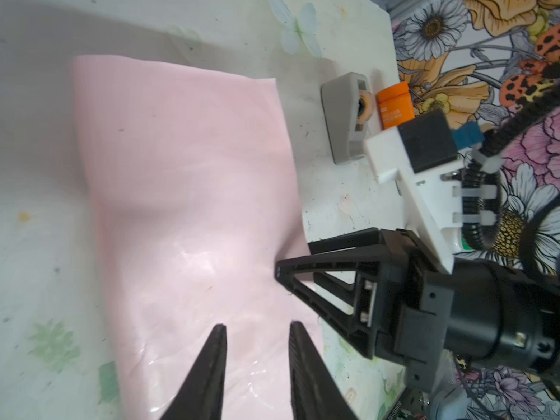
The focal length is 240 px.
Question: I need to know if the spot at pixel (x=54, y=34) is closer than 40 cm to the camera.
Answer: Yes

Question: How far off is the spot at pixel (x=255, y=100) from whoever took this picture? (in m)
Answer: Roughly 0.19 m from the viewpoint.

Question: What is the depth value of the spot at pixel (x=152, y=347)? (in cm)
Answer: About 13 cm from the camera.

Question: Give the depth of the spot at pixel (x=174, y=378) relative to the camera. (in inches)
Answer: It's 5 in away.

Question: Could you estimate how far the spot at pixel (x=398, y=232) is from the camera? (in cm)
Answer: 20 cm from the camera.

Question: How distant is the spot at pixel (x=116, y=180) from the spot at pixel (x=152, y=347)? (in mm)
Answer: Approximately 87 mm.

